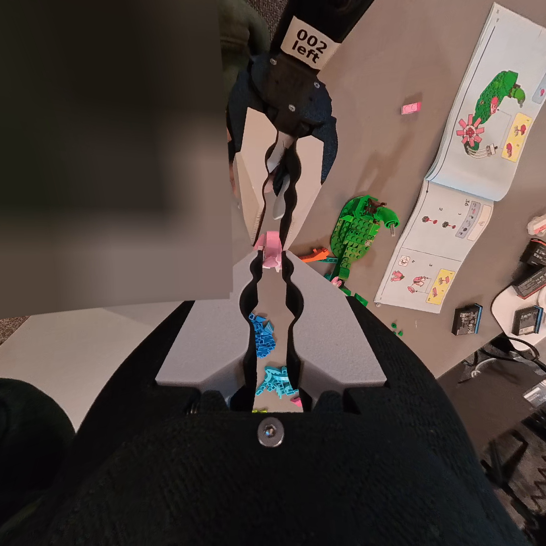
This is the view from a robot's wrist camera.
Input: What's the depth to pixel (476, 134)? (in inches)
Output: 12.1
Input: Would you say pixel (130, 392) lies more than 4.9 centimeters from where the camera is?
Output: yes
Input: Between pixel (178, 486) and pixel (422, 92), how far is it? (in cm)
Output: 41.6
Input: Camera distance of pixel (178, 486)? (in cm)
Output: 4.3
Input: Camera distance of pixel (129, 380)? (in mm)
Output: 64
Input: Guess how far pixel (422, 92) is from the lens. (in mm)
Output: 287
